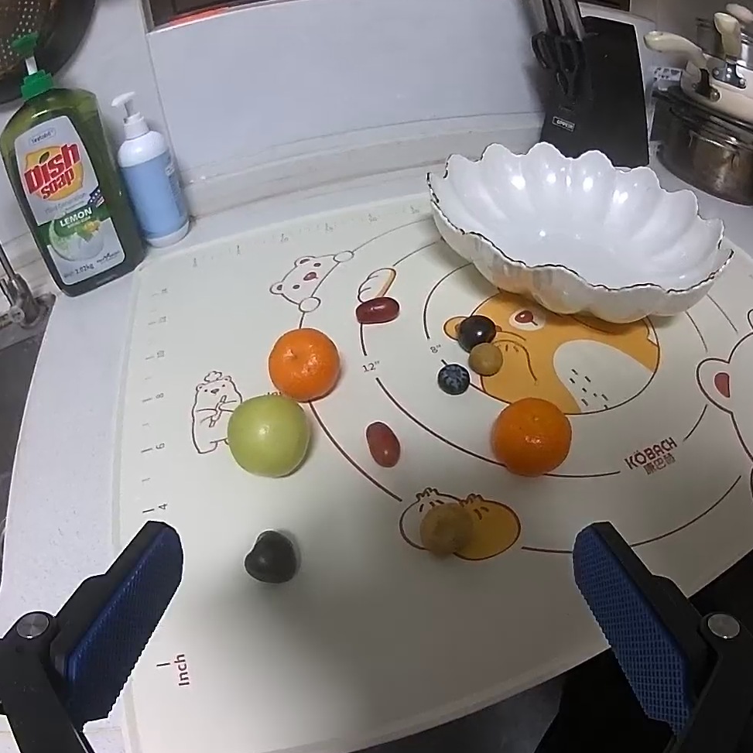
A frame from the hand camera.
> In this photo, which way should my eyes move to go from the dish soap bottle located at (54, 145) to the green apple, right or left?
right
> Which edge of the photo, left or right, is the scalloped white ceramic bowl located at (578, 235) nearer to?
right
> If this photo were rotated 90 degrees counterclockwise, would the dish soap bottle located at (54, 145) be below or above the dark round fruit located at (453, 378)?
below
> In pixel coordinates with the origin at the top-left and y increasing downward, which has the larger y value: the dark round fruit located at (453, 378) or the dish soap bottle located at (54, 145)?
the dark round fruit
> To line the dark round fruit located at (453, 378) up vertically with the green apple in the picture, must the dark round fruit located at (453, 378) slide to the right?
no
> If you had to point to where the scalloped white ceramic bowl located at (578, 235) is, would you point right or left of centre?
right
